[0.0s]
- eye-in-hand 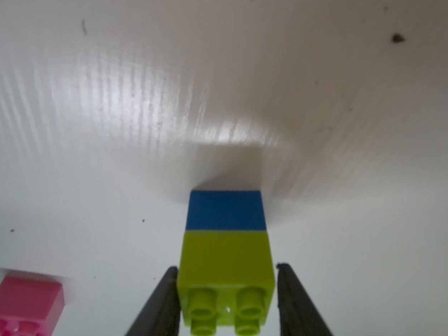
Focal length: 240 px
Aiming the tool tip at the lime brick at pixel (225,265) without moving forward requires 0 mm to the right and 16 mm up.
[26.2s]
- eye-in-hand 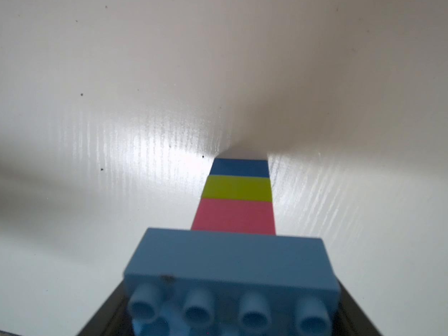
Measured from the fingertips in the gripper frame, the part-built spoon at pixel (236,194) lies 5 mm to the right, 22 mm up and 24 mm forward.
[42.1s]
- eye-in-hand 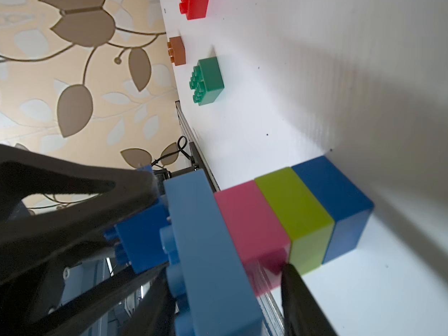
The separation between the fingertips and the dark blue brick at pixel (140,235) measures 44 mm.
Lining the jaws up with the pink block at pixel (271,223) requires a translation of 17 mm to the right and 23 mm up.
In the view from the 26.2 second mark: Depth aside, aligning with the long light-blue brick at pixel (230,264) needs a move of 1 mm to the right and 32 mm up.
